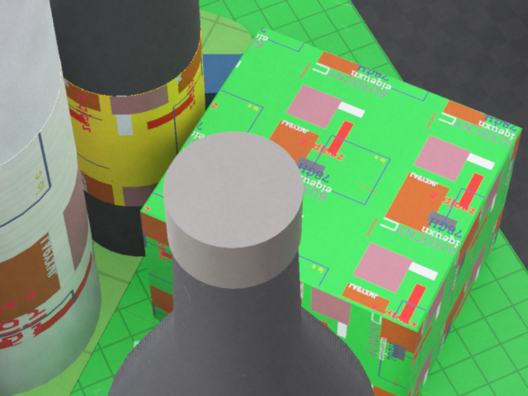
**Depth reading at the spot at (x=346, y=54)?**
I'd say 73.6 centimeters.

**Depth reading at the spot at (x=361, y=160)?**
I'd say 59.9 centimeters.

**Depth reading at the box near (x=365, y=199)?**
I'd say 59.0 centimeters.

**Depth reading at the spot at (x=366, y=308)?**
I'd say 56.4 centimeters.

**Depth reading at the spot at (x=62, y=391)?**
I'd say 63.8 centimeters.

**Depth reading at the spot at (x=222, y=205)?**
I'd say 33.0 centimeters.

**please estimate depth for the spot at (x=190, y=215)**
Approximately 32.9 centimeters.

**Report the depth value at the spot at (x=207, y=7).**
Depth: 75.2 centimeters.

